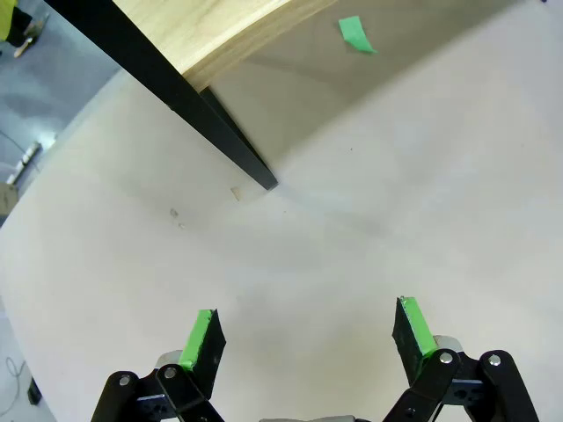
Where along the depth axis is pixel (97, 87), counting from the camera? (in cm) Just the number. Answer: 143.4
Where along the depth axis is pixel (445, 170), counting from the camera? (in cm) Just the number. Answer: 22.9
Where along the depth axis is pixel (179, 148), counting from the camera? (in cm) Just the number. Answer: 27.4
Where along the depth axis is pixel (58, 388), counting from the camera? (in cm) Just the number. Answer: 27.4
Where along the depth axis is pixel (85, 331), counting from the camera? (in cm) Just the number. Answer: 27.2
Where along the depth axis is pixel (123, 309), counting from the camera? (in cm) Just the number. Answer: 26.6
